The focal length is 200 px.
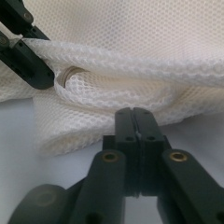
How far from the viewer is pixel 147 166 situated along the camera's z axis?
0.251 ft

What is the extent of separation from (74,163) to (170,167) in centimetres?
9.9

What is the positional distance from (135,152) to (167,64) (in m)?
0.042

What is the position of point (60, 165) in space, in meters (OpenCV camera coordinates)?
(-0.038, 0.039, 0.149)

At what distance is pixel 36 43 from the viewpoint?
146mm

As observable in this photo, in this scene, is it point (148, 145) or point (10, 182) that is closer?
point (148, 145)

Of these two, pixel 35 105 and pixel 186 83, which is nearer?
pixel 186 83

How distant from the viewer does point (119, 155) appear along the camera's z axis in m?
0.070

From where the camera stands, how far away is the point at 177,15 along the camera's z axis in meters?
0.162

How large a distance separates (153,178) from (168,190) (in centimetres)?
1.1

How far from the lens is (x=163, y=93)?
11.7cm

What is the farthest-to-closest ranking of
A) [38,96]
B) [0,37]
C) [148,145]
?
[38,96] → [0,37] → [148,145]

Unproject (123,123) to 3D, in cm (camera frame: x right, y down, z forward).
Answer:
(0.5, 0.5, 8.9)

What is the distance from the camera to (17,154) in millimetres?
156

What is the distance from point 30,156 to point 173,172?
0.407 ft

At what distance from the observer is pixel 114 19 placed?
168 mm

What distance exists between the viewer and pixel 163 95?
0.118m
